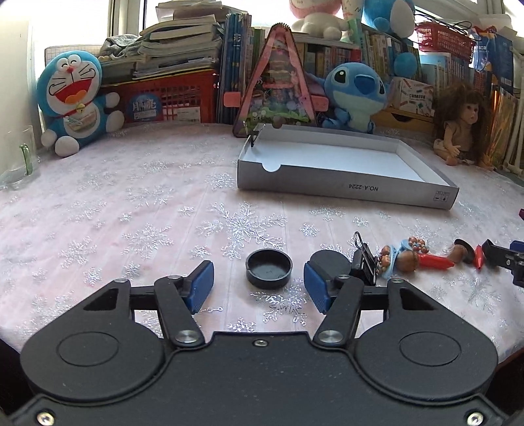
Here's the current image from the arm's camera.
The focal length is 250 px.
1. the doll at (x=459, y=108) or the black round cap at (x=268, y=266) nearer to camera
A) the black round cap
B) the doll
A) the black round cap
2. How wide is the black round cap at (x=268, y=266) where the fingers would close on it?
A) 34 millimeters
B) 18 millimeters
A) 34 millimeters
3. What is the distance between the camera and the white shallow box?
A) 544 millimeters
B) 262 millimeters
B) 262 millimeters
